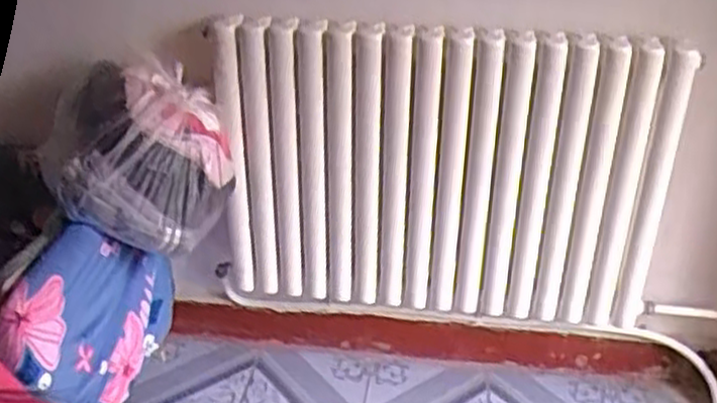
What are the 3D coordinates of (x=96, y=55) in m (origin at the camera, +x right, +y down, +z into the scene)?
(-0.570, -0.318, 1.739)

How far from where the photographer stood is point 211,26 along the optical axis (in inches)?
68.74

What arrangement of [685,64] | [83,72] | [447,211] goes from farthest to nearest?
[447,211] → [83,72] → [685,64]

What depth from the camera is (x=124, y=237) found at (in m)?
1.70

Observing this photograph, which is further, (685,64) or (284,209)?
(284,209)

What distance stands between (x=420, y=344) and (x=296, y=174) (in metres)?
0.61

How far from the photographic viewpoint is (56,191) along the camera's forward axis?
1.67 metres

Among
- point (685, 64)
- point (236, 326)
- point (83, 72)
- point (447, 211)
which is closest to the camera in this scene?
point (685, 64)

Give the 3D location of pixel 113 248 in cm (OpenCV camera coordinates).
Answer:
(-53.4, 10.4, 174.5)

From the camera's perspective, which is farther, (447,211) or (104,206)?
(447,211)

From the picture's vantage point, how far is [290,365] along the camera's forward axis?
7.095 ft

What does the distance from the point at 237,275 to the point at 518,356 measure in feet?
2.53

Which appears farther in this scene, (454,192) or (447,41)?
(454,192)

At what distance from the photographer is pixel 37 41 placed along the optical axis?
1.77 meters

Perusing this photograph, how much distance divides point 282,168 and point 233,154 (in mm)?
114

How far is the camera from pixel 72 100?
1.72 metres

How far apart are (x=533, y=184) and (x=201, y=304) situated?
0.99m

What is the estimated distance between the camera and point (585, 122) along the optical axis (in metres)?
1.92

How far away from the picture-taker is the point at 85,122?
1.67 m

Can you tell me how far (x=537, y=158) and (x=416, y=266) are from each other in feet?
1.33

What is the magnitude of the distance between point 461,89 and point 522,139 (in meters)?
0.18

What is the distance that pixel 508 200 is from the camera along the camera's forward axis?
6.181 ft

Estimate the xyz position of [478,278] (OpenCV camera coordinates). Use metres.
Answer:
(0.297, 0.191, 1.989)
